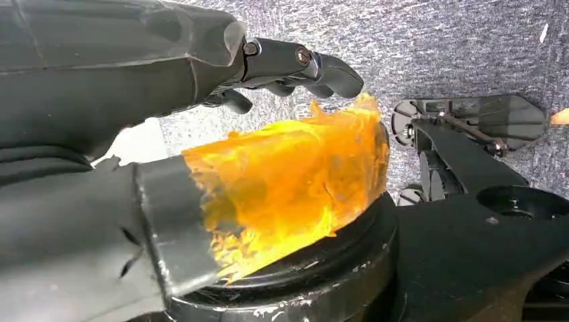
How far does the point at x=516, y=139 lie from the point of view of this shot? Report lengths in inches. Number only.
Answer:
17.4
Where along the depth axis is the point at x=366, y=294, counting from the camera? Report lengths in inches. Number only.
Answer:
3.5
The point at x=553, y=131 and the point at x=380, y=39: which one is nearer to the camera?
Answer:
point at x=553, y=131
Say which is more distant from the camera: the point at x=530, y=119 or the point at x=304, y=256.
Answer:
point at x=530, y=119
Looking at this photo, what's the depth of the point at x=451, y=43? Report lengths in inches. Number only.
Answer:
18.4
I'm wondering how far the point at x=516, y=139 is from the point at x=304, y=256. Report lengths in inches. Number only.
Answer:
19.9
Estimate the distance that separates the point at x=451, y=43 and the point at x=366, y=294. Report lengths in inches. Number only.
Answer:
20.0
